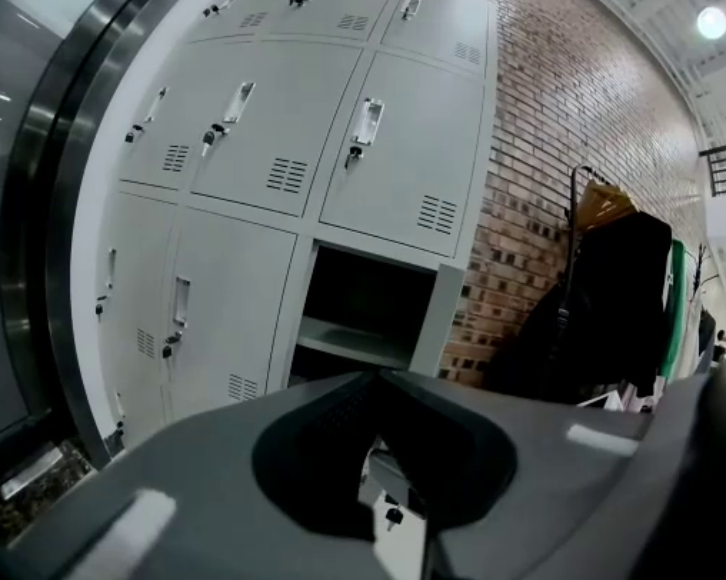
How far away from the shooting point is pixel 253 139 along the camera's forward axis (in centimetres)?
34.7

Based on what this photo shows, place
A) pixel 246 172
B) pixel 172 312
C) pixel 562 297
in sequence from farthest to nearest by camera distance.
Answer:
1. pixel 562 297
2. pixel 172 312
3. pixel 246 172

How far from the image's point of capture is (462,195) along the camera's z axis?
0.368 metres

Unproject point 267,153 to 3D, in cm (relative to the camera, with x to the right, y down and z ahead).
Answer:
(-18.8, -26.1, 35.3)

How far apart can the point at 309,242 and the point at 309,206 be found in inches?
2.60

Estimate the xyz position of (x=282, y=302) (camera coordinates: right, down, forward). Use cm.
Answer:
(-15.2, 2.4, 39.5)

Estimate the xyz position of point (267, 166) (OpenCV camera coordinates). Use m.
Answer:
(-0.185, -0.234, 0.357)

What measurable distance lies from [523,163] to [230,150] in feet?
3.671

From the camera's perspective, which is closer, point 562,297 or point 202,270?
point 202,270

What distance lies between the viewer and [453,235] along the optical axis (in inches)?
14.92

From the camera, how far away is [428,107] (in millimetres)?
340

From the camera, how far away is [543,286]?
825 mm

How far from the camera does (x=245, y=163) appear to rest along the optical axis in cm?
35.5

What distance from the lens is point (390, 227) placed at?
378 mm

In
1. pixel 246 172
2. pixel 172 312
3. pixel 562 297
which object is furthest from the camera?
pixel 562 297

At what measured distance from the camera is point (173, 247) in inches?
14.78

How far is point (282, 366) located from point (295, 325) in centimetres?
9.2

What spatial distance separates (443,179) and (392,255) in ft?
0.590

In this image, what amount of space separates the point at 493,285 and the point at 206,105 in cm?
111.5

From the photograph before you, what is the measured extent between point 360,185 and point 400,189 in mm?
74

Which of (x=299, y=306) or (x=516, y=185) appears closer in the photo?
(x=299, y=306)

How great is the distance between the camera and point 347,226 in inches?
14.82

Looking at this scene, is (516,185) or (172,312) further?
(516,185)
